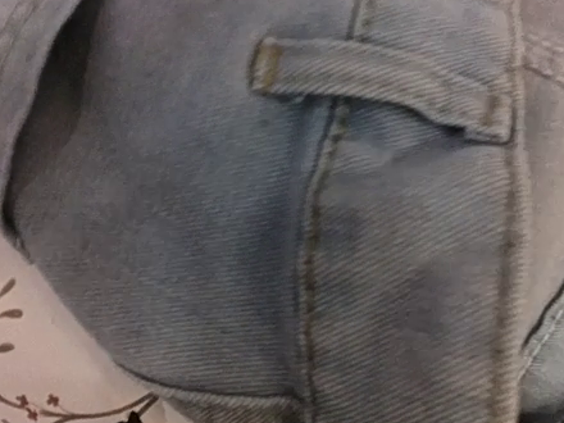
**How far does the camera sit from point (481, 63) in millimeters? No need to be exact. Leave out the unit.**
87

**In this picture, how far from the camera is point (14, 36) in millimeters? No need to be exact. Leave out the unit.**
81

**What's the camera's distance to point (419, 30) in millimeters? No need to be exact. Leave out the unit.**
87

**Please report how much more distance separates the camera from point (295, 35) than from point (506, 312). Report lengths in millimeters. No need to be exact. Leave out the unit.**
27

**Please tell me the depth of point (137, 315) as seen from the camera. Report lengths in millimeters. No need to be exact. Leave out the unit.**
88

